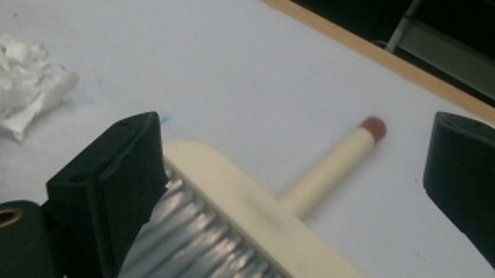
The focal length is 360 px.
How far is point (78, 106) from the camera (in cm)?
25.2
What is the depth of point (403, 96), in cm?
39.0
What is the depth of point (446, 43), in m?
1.504
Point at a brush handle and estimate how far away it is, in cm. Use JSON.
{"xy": [302, 199], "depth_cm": 24.1}
